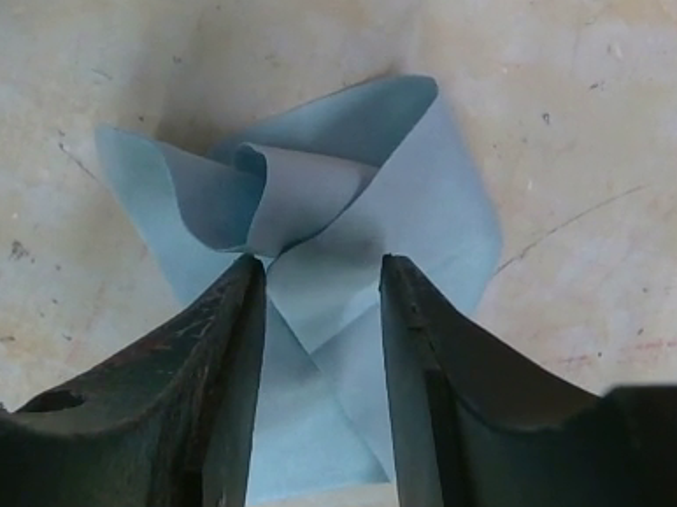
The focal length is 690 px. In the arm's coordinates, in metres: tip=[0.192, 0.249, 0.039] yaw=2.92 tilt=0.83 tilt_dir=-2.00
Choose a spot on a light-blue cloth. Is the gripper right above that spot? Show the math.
Light-blue cloth: pixel (356, 176)
Where the gripper would land: (326, 267)
Gap right in the picture ≈ 0.006 m
Gap up in the picture ≈ 0.020 m
Picture right, in the arm's axes = (cos(yaw), sin(yaw)) = (cos(2.92), sin(2.92)) = (-0.976, 0.220)
Picture up, in the arm's axes = (-sin(yaw), cos(yaw)) = (-0.220, -0.976)
Move = gap right × picture right + gap up × picture up = 0.006 × (-0.976, 0.220) + 0.020 × (-0.220, -0.976) = (-0.010, -0.018) m
Target = tip + move = (0.192, 0.249) + (-0.010, -0.018) = (0.182, 0.231) m
Length of the move = √((-0.010)² + (-0.018)²) = 0.021 m
Lined up (within 0.02 m)? 0.021 ≥ 0.02, so no
